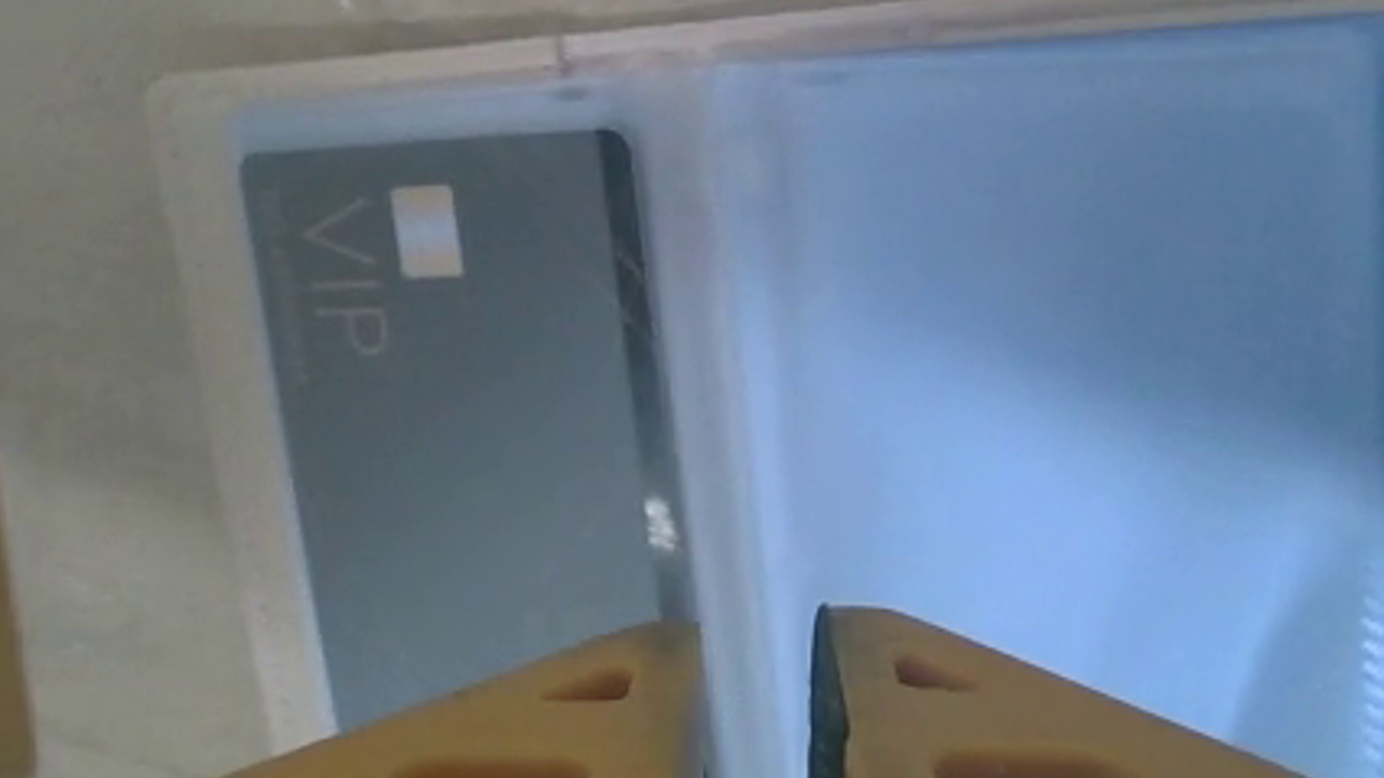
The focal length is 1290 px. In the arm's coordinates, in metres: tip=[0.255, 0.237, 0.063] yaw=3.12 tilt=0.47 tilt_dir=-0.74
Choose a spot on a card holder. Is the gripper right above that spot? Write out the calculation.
Card holder: at (1092, 418)
Where the gripper would land: (928, 461)
Offset right in the image ≈ 0.017 m
Offset up in the image ≈ 0.006 m
Image right, in the arm's axes = (cos(yaw), sin(yaw)) = (cos(3.12), sin(3.12)) = (-1.000, 0.022)
Image up, in the arm's axes = (-sin(yaw), cos(yaw)) = (-0.022, -1.000)
Move = offset right · image right + offset up · image up = 0.017 · (-1.000, 0.022) + 0.006 · (-0.022, -1.000) = (-0.017, -0.006) m
New position = tip + move = (0.255, 0.237) + (-0.017, -0.006) = (0.238, 0.231) m
Length of the move = √((-0.017)² + (-0.006)²) = 0.018 m
Lined up (within 0.02 m)? 0.018 < 0.02, so yes
